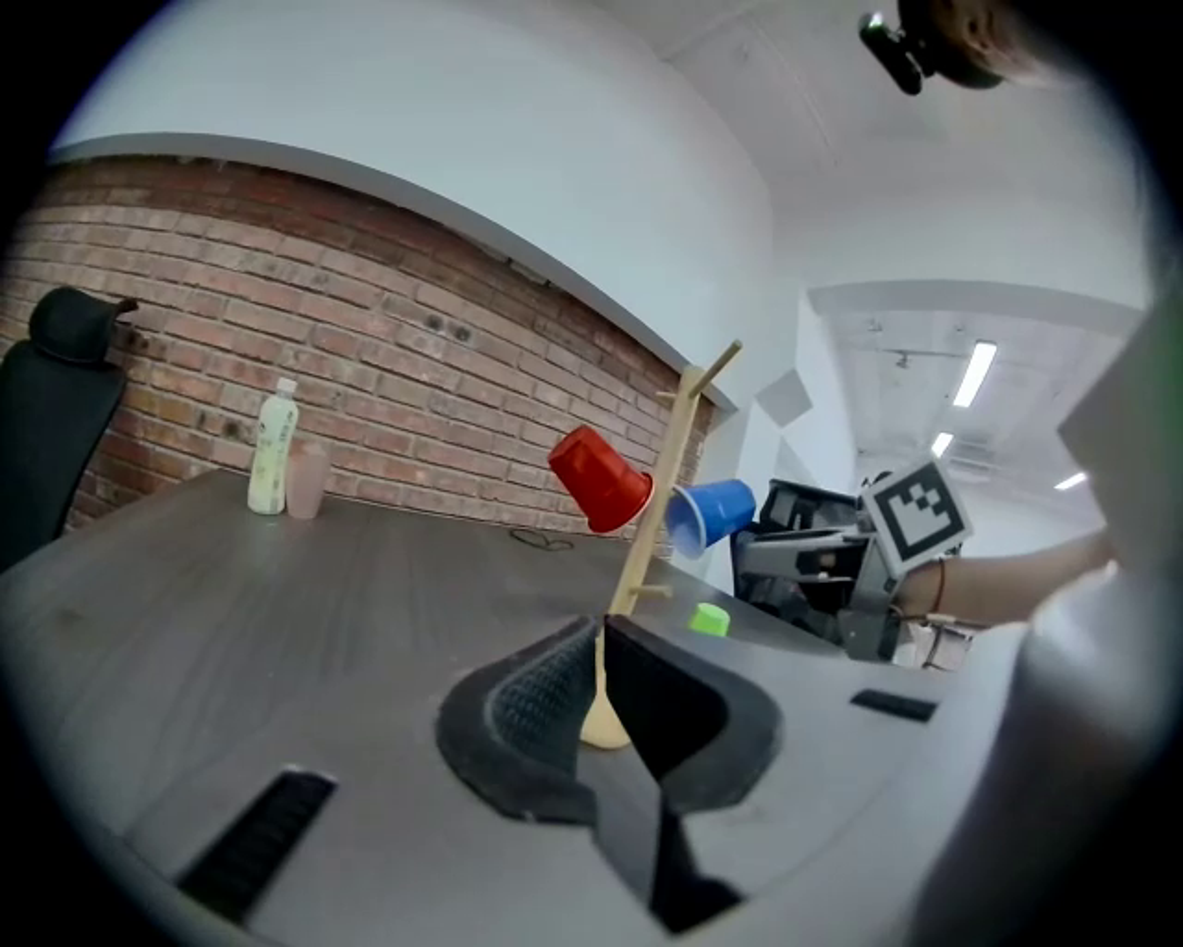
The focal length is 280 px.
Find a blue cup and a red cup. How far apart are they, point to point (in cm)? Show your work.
Blue cup: pixel (705, 515), depth: about 22.8 cm
Red cup: pixel (610, 491), depth: about 22.0 cm
Difference in the image plane: about 8.5 cm
Depth difference = 22.8 - 22.0 = 0.8 cm
Straight-line distance = sqrt(difference in the image plane^2 + depth difference^2) = sqrt(8.5^2 + 0.8^2) = 8.5 cm
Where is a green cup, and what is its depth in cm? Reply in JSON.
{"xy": [708, 620], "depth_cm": 33.3}
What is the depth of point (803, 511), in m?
0.642
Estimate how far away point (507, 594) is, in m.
0.398
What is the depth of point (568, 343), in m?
0.775
